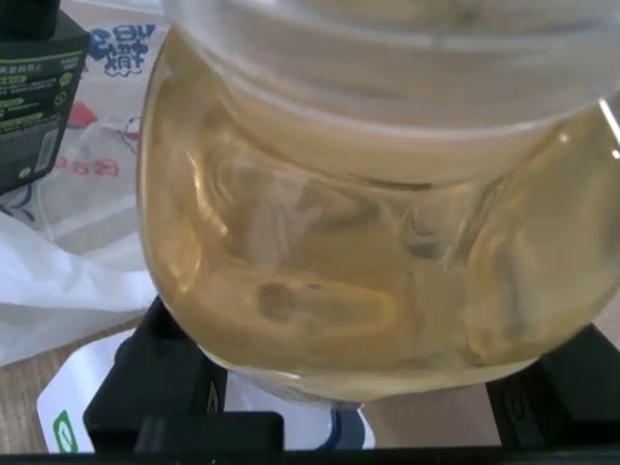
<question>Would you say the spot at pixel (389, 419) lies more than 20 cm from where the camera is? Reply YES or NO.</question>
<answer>YES.</answer>
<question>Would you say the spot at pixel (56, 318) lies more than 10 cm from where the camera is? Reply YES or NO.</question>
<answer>YES.</answer>
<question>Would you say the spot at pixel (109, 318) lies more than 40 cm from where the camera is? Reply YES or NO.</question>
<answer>NO.</answer>
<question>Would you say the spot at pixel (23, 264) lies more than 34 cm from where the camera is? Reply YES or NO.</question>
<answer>NO.</answer>
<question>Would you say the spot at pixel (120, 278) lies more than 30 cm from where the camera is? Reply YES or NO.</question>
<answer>NO.</answer>
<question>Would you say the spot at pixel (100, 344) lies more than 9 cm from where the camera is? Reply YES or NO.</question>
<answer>YES.</answer>
